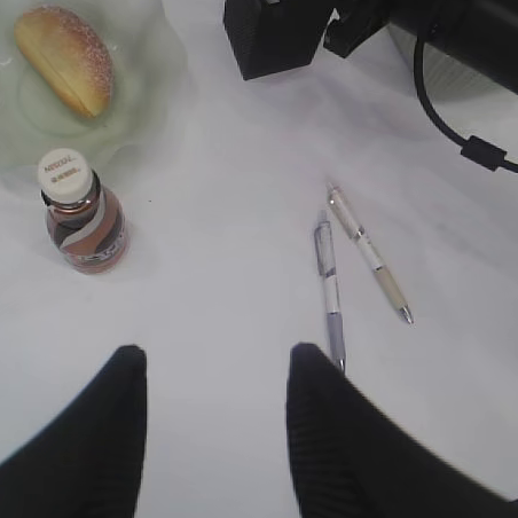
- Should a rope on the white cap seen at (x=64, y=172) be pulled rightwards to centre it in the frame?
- Yes
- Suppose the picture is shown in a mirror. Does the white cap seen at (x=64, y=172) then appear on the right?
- Yes
